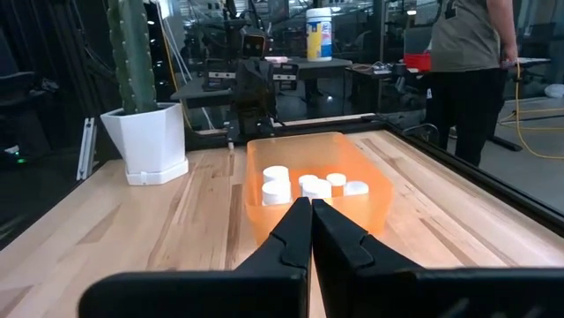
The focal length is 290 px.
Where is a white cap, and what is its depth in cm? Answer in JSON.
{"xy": [355, 186], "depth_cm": 37.1}
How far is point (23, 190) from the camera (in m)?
0.592
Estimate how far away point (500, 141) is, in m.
2.660
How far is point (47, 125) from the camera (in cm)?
82.9
